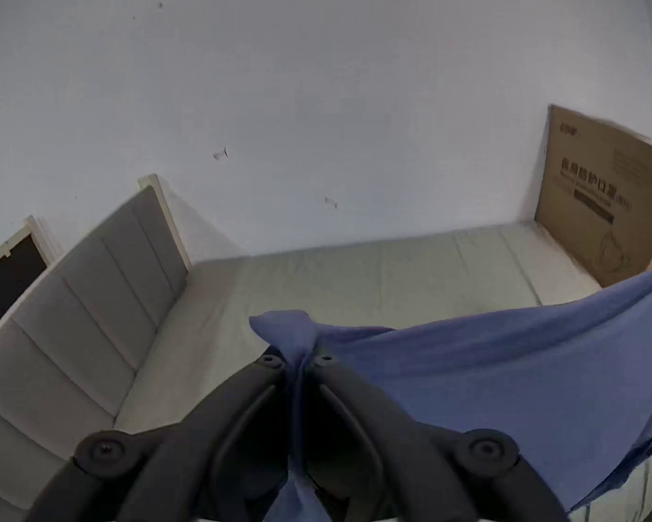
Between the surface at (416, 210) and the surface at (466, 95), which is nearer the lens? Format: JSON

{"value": "surface at (466, 95)"}

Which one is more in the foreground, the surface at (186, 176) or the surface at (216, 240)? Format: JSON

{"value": "surface at (186, 176)"}

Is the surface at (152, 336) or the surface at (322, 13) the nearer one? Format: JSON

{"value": "surface at (322, 13)"}

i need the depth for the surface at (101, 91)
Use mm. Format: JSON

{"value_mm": 549}

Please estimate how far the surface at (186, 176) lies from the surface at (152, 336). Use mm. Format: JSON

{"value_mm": 533}

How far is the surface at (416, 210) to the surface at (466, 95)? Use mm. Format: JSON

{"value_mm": 437}

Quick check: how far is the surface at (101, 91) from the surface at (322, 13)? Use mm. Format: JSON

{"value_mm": 771}

